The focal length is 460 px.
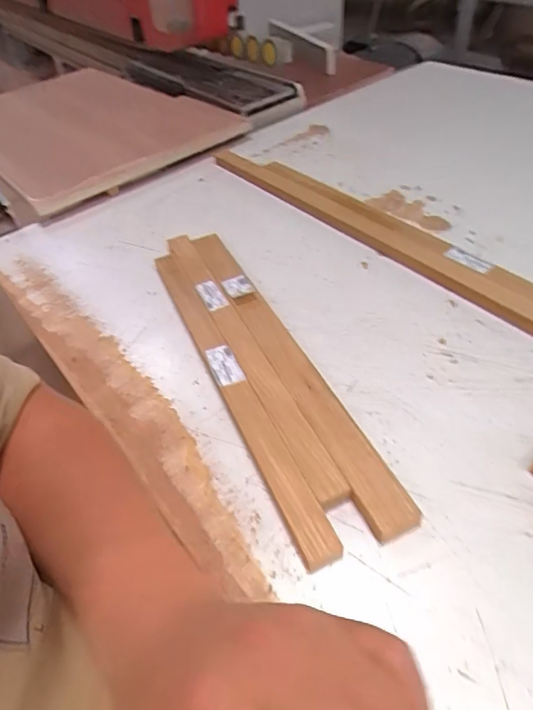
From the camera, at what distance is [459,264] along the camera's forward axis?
0.620 m

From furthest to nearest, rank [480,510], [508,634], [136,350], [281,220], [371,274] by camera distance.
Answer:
[281,220] > [371,274] > [136,350] > [480,510] > [508,634]

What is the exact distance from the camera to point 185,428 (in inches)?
18.97

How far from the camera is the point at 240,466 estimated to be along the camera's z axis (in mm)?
443

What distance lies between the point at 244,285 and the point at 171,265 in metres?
0.125

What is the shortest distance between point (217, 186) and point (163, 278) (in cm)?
29.1

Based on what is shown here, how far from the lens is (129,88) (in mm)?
1342

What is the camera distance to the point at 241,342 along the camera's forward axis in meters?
0.533

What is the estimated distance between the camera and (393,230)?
2.248ft

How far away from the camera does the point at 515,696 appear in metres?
0.313

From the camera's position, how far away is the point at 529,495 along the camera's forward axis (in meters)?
0.405

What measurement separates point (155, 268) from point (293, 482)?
1.277 feet

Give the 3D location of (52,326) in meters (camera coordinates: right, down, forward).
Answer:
(-0.286, -0.038, 0.620)

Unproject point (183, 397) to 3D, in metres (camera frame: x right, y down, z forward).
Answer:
(-0.091, 0.046, 0.508)

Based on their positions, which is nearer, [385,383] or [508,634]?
[508,634]

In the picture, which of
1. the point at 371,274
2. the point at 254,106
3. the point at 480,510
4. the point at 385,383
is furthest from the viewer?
the point at 254,106

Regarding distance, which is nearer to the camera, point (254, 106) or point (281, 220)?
point (281, 220)

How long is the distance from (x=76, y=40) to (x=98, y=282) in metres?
1.907

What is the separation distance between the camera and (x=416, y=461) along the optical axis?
0.436m

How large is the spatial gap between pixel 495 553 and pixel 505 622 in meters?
0.051

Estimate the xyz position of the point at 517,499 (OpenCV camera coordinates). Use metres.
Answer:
(0.218, 0.126, 0.404)

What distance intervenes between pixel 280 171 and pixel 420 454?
55.2 centimetres

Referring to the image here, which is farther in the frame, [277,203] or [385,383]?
[277,203]
